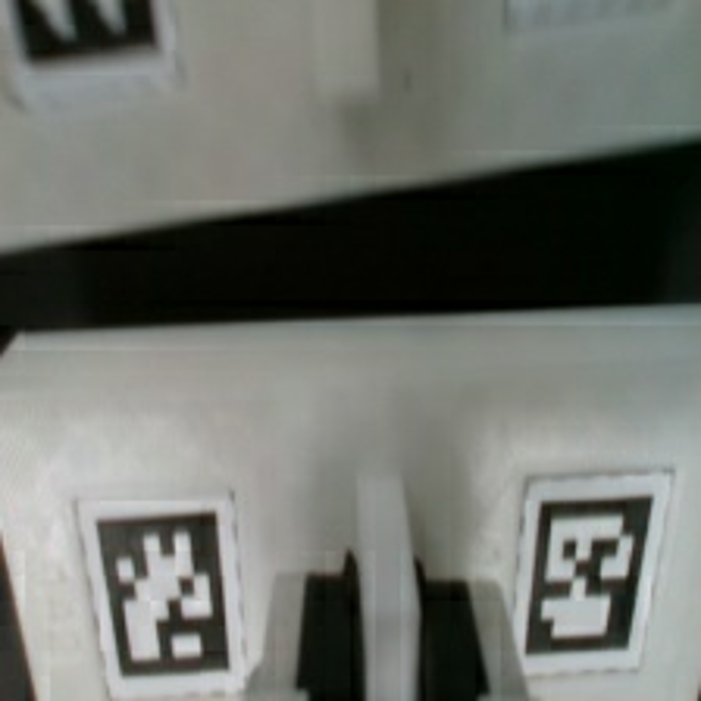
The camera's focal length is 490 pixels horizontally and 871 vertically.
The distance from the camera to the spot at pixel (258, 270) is 3.7in.
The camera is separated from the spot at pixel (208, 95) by 3.1in.
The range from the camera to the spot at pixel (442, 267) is 3.7in.
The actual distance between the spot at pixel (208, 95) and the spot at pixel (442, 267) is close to 1.8in.
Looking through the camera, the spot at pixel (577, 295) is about 3.8in away.
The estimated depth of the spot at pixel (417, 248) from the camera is 3.7in.
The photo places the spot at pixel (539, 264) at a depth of 3.7in.
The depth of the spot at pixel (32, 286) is 3.5in.
